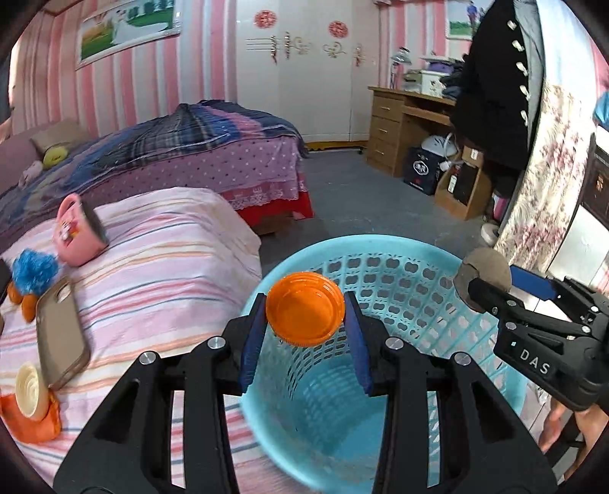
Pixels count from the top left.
The distance between the lens and the point at (266, 69) is 66.5 inches.
The estimated distance from the point at (214, 268) to the point at (148, 163) is 26.2 inches.
The depth of the point at (214, 268) is 9.2 inches.
In the comparison between the point at (268, 167) and the point at (144, 269), the closer to the camera is the point at (144, 269).
Of the point at (148, 163) and the point at (347, 391), the lower depth value goes to the point at (347, 391).
The depth of the point at (218, 273) is 9.2 inches.
